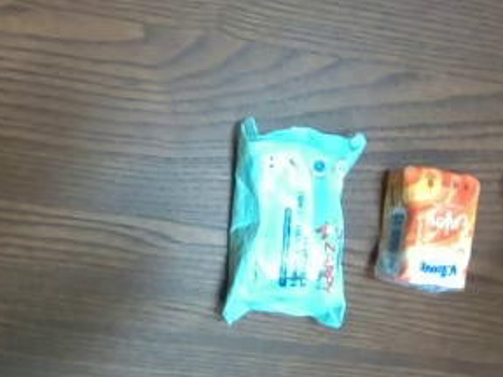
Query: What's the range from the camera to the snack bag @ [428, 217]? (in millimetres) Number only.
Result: 354
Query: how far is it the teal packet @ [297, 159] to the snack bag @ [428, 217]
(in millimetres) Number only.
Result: 90
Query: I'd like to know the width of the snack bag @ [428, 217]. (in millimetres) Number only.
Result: 55
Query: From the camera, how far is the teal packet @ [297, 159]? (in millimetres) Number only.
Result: 353
